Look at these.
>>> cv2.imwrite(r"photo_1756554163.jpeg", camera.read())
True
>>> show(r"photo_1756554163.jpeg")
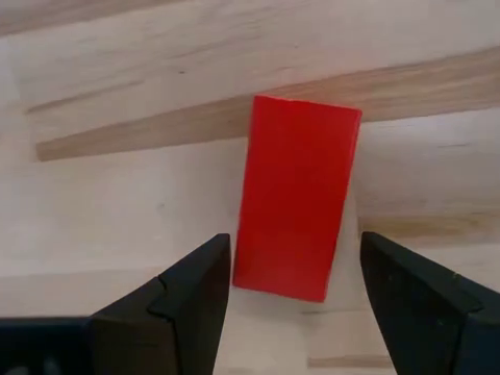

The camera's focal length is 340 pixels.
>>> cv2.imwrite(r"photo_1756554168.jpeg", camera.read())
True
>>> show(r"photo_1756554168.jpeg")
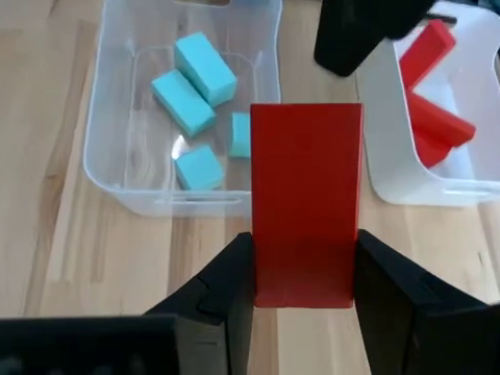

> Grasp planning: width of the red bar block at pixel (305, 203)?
3.0 cm
